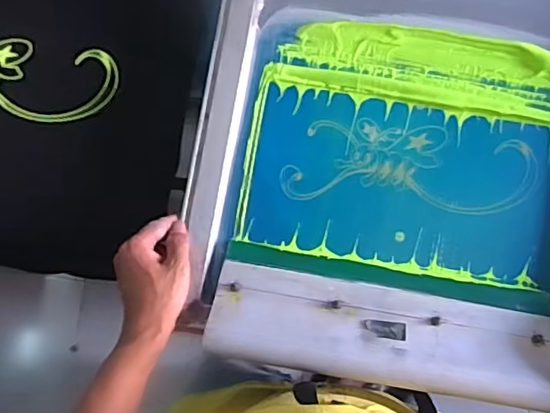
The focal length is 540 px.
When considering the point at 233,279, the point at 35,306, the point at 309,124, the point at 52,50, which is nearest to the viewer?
the point at 233,279

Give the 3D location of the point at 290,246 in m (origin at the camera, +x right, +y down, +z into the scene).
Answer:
(0.019, 0.045, 0.578)

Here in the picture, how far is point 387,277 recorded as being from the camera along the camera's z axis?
55.5 cm

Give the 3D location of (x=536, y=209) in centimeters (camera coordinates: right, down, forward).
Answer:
(28.8, 0.3, 57.1)

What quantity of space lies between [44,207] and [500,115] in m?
0.537

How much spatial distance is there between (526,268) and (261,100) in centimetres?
34.2

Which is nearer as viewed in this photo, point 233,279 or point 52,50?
point 233,279

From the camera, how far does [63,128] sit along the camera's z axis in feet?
2.174

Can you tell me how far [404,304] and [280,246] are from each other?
145 mm

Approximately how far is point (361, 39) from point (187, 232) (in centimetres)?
28.5

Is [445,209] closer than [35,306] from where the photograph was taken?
Yes

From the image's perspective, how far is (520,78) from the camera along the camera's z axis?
0.592 meters

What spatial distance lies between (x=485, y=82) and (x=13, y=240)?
583mm

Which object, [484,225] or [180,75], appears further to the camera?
[180,75]

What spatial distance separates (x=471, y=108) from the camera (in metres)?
0.593

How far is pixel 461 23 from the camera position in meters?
0.642

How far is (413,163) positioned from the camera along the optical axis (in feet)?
1.920

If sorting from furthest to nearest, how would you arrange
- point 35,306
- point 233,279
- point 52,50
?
point 35,306 → point 52,50 → point 233,279

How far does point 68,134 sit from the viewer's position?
26.17 inches

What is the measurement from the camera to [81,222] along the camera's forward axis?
682 millimetres

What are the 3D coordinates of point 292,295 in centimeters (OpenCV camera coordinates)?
(1.9, 9.2, 54.1)

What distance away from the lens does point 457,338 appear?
20.19 inches

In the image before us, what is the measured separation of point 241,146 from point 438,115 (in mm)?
219
